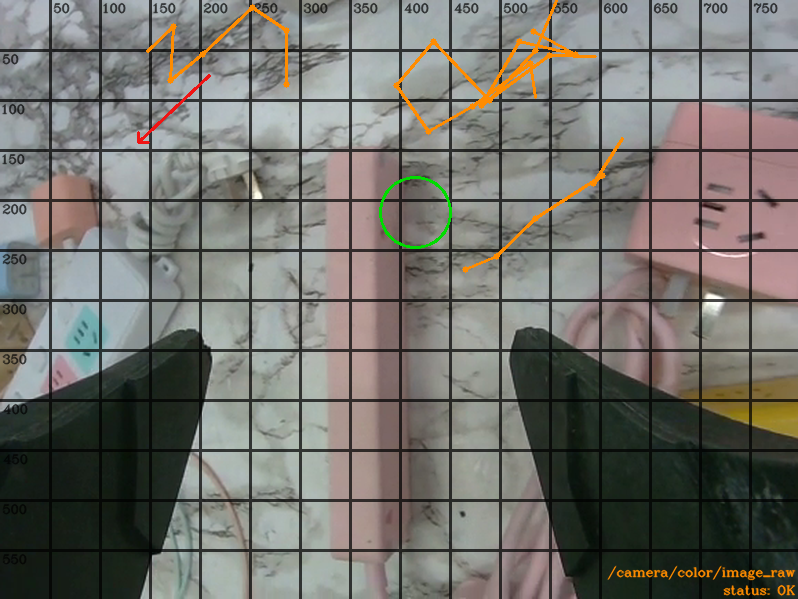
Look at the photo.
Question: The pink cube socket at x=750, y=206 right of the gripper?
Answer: yes

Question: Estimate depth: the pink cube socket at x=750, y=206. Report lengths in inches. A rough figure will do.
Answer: From the lens, the pink cube socket at x=750, y=206 is about 7 in away.

